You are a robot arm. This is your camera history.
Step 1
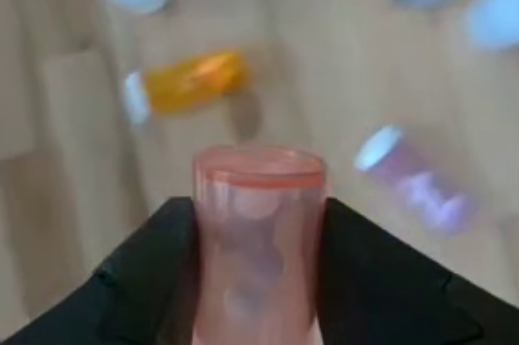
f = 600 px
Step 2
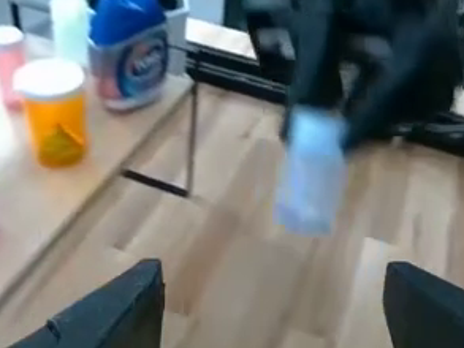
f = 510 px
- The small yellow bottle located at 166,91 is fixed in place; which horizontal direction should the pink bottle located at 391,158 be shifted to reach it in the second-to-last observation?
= left
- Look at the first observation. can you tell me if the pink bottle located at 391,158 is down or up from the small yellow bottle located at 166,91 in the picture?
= down
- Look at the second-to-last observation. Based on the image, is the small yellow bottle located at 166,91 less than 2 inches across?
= Yep
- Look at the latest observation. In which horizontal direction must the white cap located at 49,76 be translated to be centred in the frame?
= right
